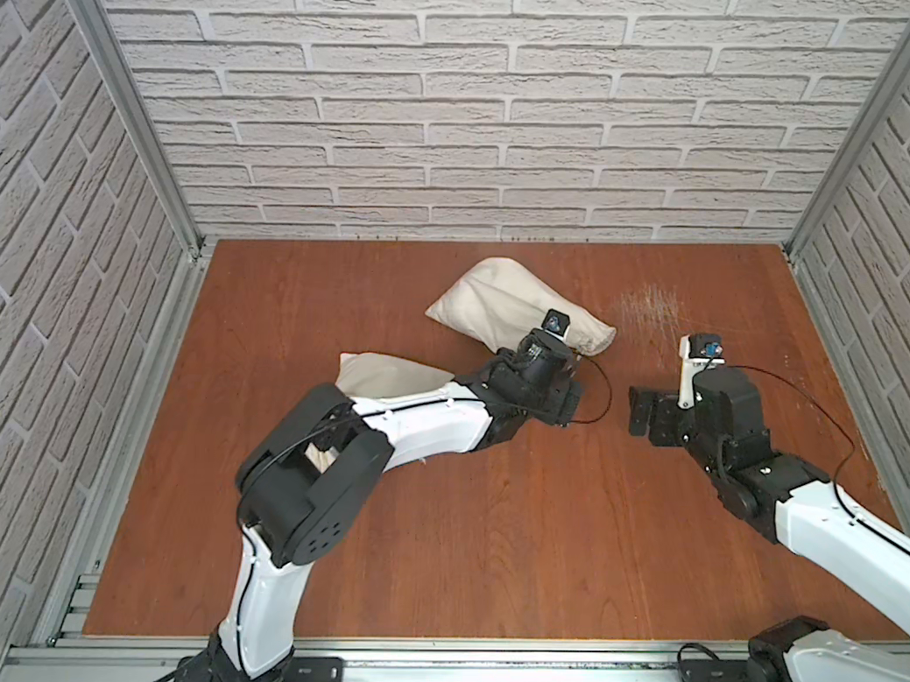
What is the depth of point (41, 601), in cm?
84.6
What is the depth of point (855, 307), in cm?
109.4
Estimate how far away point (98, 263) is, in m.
0.955
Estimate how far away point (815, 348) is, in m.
1.090
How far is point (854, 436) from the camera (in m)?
0.982
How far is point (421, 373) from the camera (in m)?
0.978
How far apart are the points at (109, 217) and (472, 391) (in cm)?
67.1
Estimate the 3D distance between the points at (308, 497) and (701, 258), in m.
0.957
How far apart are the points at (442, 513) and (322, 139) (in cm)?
64.7
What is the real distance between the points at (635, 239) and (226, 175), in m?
0.787
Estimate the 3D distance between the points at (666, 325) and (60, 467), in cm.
95.8
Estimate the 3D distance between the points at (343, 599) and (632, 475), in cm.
44.1
